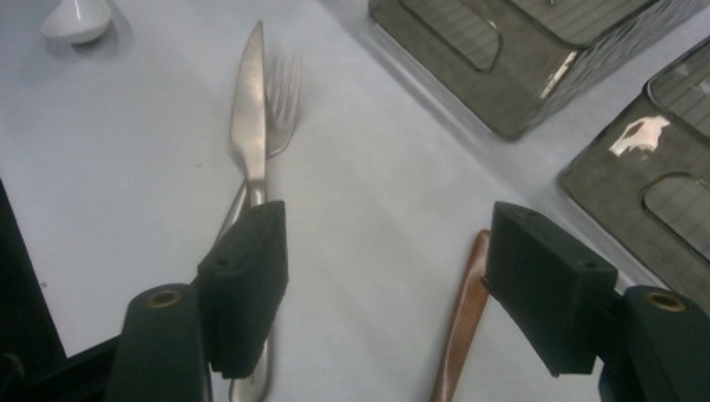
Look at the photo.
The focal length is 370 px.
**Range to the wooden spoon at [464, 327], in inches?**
6.9 inches

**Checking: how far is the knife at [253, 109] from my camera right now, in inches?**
8.7 inches

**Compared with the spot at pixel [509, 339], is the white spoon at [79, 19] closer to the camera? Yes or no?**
no

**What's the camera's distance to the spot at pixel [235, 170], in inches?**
8.5 inches

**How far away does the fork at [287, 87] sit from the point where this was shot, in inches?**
9.7 inches

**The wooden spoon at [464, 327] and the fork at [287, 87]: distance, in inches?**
7.2 inches

